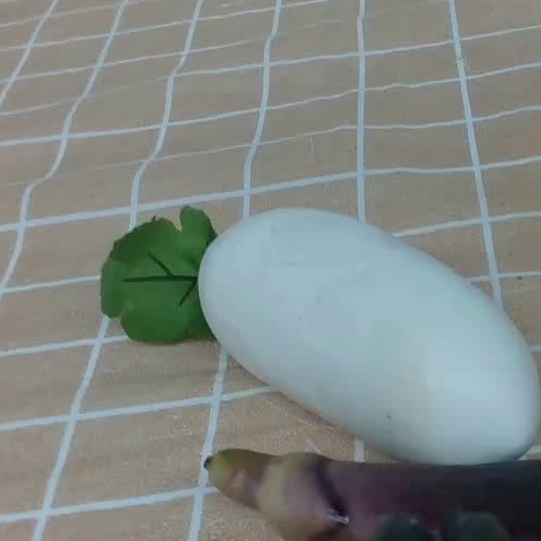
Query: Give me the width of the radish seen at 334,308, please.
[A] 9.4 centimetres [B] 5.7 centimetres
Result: [B]
